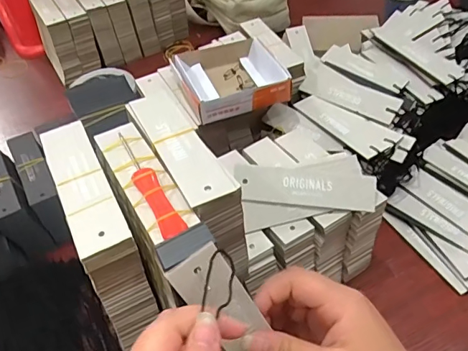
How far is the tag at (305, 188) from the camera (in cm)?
39.4
